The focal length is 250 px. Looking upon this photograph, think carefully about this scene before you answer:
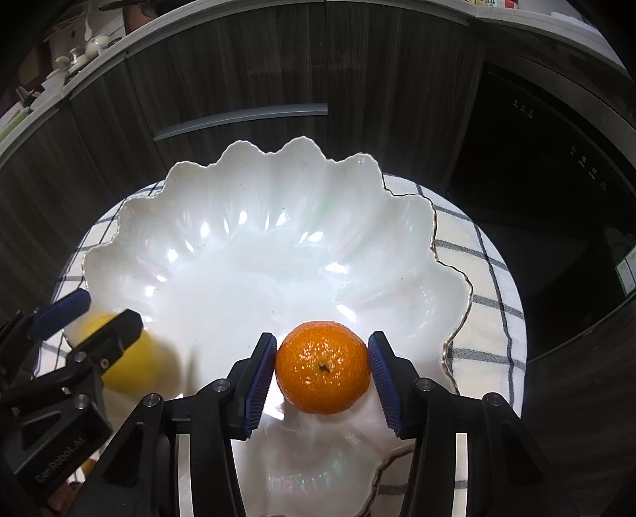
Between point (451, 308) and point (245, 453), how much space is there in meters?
0.150

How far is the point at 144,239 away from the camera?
7.30 inches

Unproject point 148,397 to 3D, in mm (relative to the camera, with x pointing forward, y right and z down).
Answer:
(60, -59, 42)

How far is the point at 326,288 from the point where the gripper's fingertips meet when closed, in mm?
64

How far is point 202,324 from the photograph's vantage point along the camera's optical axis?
0.174m

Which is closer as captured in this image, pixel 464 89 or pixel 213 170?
pixel 213 170

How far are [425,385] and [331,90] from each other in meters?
0.677

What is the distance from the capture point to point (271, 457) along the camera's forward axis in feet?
0.375

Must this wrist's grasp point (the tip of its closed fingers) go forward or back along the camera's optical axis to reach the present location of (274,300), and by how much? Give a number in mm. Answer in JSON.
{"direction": "forward", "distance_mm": 58}

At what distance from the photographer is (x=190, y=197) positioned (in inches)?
8.01

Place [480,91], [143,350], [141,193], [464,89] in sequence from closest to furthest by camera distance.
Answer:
1. [143,350]
2. [141,193]
3. [480,91]
4. [464,89]

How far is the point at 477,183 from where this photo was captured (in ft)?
1.735

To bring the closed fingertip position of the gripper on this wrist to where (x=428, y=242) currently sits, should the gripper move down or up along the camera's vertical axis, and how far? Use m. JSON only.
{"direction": "up", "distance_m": 0.056}

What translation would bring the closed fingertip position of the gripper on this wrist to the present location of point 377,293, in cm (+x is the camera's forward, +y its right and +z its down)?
(3.7, 3.7, -2.3)

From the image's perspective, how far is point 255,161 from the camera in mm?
205

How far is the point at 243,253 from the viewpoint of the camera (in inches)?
8.28

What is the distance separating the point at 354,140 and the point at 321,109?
0.448ft

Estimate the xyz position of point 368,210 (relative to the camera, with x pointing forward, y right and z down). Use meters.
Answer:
(0.178, 0.035, -0.048)

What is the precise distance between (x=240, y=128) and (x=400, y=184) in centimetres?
57.3

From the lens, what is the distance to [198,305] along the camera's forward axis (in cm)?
18.3

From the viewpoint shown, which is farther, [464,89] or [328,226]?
[464,89]

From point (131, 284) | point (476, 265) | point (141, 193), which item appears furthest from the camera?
point (141, 193)

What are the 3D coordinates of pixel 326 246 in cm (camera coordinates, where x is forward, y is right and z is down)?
(20.1, 0.4, -2.3)

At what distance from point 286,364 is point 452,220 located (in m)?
0.226

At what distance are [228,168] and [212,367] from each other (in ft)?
0.574

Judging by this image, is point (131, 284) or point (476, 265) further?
point (476, 265)

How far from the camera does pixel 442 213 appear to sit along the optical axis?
0.238 meters
